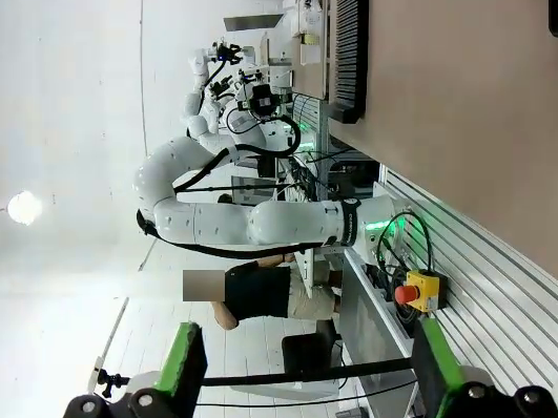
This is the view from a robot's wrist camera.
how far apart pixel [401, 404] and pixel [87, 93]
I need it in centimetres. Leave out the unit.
513
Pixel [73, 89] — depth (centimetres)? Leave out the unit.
446
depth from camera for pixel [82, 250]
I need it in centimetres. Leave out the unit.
507
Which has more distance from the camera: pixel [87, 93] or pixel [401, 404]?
pixel [87, 93]
